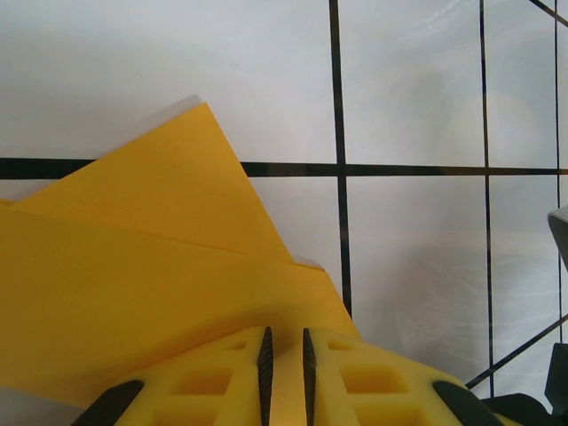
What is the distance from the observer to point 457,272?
15.6 cm

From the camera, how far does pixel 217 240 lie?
0.280 feet

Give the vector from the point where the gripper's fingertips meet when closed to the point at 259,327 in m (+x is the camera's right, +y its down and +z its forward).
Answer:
(-0.007, -0.006, -0.005)

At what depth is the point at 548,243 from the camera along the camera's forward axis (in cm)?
21.9

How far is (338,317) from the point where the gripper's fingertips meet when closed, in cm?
2.2

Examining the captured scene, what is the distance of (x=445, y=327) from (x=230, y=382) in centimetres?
11.9

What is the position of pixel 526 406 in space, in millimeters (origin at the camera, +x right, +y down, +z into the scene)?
(75, 59, 107)

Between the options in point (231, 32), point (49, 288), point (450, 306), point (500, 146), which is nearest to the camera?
point (49, 288)

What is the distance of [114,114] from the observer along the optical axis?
7.4cm

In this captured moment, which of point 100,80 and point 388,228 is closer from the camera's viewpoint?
point 100,80

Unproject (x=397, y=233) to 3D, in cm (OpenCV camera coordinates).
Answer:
(4.3, 0.7, 13.0)

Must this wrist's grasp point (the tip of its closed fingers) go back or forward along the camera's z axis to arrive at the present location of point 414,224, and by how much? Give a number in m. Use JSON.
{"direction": "forward", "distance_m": 0.043}

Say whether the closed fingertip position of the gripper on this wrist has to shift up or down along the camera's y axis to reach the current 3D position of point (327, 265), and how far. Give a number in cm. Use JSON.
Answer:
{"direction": "up", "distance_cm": 1.8}

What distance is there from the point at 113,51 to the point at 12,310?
0.179 ft

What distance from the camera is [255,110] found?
0.310 feet

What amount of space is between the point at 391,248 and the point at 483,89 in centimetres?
10.1

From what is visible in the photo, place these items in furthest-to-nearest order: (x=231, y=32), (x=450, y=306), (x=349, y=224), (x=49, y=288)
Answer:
(x=450, y=306)
(x=349, y=224)
(x=231, y=32)
(x=49, y=288)

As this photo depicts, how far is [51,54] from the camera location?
6.8 cm

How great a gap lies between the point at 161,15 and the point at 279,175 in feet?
0.157

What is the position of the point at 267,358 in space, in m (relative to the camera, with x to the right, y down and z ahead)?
(-0.004, 0.034, 0.083)

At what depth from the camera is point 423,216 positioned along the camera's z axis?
0.460 ft

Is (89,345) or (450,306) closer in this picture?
(89,345)

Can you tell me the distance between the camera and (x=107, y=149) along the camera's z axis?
7.4 cm

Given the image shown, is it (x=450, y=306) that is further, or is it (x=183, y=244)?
(x=450, y=306)

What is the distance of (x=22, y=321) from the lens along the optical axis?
6.2cm

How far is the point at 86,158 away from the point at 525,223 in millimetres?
220

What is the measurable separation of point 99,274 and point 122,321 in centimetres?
1.1
